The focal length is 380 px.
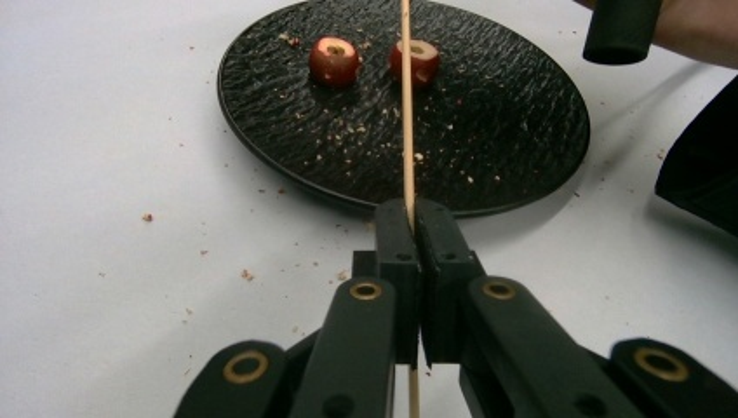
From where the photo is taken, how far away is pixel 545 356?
5.4 centimetres

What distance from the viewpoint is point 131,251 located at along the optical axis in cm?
15.5

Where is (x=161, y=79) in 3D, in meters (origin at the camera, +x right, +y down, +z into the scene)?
(-0.127, -0.080, 0.229)

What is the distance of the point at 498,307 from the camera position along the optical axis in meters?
0.07

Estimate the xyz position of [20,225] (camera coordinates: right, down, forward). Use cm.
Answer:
(-14.7, 0.7, 15.7)

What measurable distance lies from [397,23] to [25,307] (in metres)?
0.26

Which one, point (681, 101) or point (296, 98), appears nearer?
point (296, 98)

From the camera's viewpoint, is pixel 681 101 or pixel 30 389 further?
pixel 681 101

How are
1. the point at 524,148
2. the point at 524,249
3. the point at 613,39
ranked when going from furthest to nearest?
the point at 524,148, the point at 524,249, the point at 613,39

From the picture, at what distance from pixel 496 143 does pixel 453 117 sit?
31 millimetres

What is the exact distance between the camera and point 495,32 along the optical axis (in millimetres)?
269

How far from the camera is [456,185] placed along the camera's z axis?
0.579ft

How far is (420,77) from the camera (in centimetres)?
22.5

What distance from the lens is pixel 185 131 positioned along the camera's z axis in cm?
20.3

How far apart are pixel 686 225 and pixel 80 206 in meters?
0.30

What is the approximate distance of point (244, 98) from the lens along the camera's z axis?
0.635ft

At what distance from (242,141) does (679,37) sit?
0.19 meters
